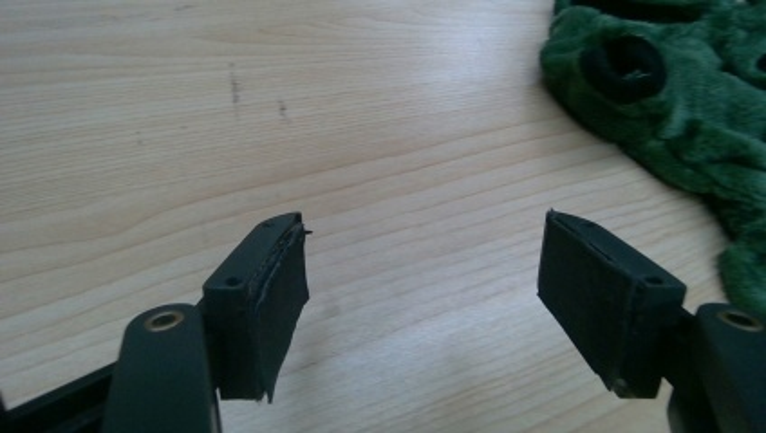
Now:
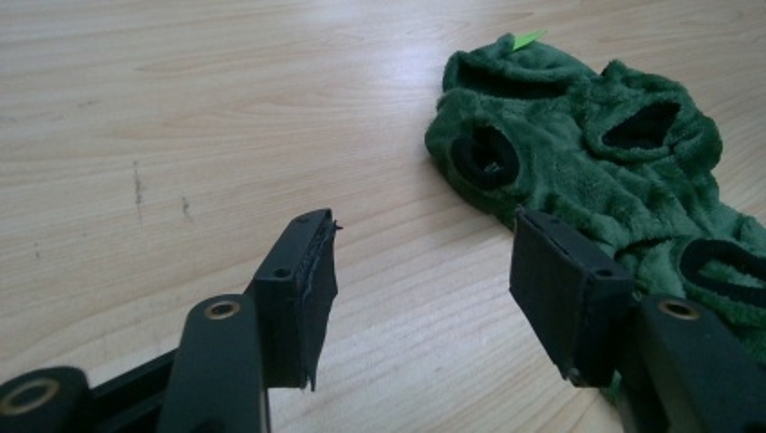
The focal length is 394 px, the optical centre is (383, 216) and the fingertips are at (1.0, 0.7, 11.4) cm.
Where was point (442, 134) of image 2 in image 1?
[562, 50]
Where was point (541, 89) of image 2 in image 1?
[667, 17]
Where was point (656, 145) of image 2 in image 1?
out of view
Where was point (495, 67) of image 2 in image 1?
out of view
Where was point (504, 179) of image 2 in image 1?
[649, 89]
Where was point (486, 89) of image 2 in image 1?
[608, 11]
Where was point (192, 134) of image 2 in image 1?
[287, 41]
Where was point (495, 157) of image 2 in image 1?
[638, 65]
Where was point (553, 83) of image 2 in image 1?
[687, 8]
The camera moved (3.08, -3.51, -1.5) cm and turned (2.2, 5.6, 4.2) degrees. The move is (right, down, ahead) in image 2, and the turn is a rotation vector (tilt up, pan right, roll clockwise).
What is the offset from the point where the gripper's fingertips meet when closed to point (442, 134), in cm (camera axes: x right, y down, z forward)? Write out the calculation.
In image 1: (562, 50)
Lens distortion: small
Without the rotation = (562, 50) rotated by (-2.2, -5.6, -4.2) degrees = (504, 63)
Parallax in y = 63 − 134 = -71 px
Pixels from centre = 63 − 216 = -153 px
Depth = (focal length × move down − pixels from centre × move ahead) / parallax = (394 × (-3.51) − (-153) × (-1.5)) / (-71) = (-1382.94 − 229.5) / (-71) = -1612.44 / (-71) = 22.7 cm
Right of the camera = (x − centre x) × depth / focal length = (442 − 383) × 22.7 / 394 = 3.4 cm
Down from the camera = (y − centre y) × depth / focal length = (134 − 216) × 22.7 / 394 = -4.7 cm
From the fingertips = (right, down, depth) − fingertips = (3.4, -4.7, 22.7) − (1.0, 0.7, 11.4) = (2.4, -5.4, 11.3) cm
Between the fingers? no
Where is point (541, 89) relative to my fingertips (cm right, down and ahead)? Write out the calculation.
In image 1: (667, 17)
Lens distortion: small
Without the rotation = (667, 17) rotated by (-2.2, -5.6, -4.2) degrees = (594, 29)
Parallax in y = 29 − 89 = -60 px
Pixels from centre = 29 − 216 = -187 px
Depth = (focal length × move down − pixels from centre × move ahead) / parallax = (394 × (-3.51) − (-187) × (-1.5)) / (-60) = (-1382.94 − 280.5) / (-60) = -1663.44 / (-60) = 27.7 cm
Right of the camera ≈ 11.2 cm
Down from the camera ≈ -9.1 cm
From the fingertips = (right, down, depth) − fingertips = (11.2, -9.1, 27.7) − (1.0, 0.7, 11.4) = (10.2, -9.8, 16.3) cm
Between the fingers? no
